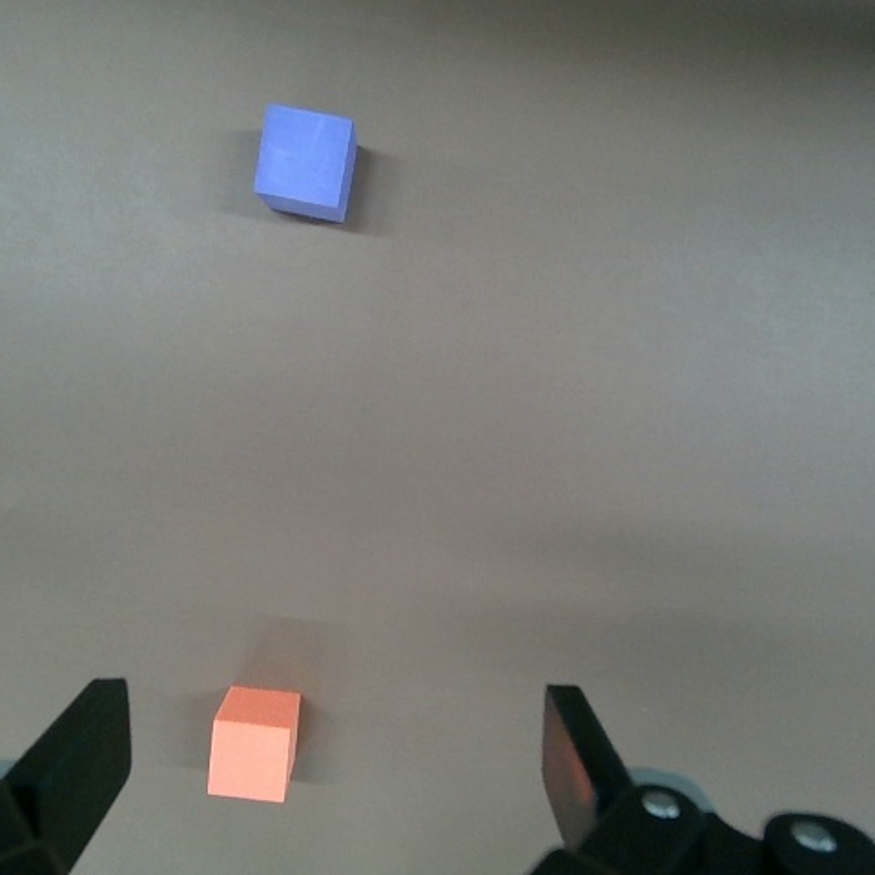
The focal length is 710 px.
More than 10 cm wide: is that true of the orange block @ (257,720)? No.
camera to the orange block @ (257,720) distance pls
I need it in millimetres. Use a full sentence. The depth of the orange block @ (257,720) is 553 mm.
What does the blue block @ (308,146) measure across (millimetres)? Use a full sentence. Side to side, the width of the blue block @ (308,146) is about 65 mm.
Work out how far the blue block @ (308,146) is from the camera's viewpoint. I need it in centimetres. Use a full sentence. The distance from the camera to the blue block @ (308,146) is 48.6 cm.
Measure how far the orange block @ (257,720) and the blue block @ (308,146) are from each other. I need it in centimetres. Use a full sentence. The straight-line distance between the orange block @ (257,720) and the blue block @ (308,146) is 43.2 cm.
